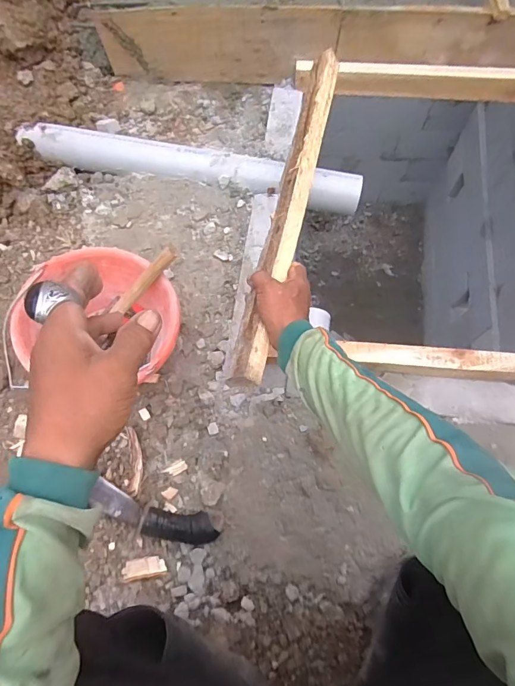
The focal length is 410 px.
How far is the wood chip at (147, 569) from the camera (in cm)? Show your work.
Edge pixels: (121, 574), (165, 563)
Actual size: about 7.4 cm
Size in the image = sqrt((165 - 121)^2 + (574 - 563)^2) = 45 px
Distance from the camera = focal length * actual size / size in the image = 410 * 7.4 / 45 = 67.4 cm
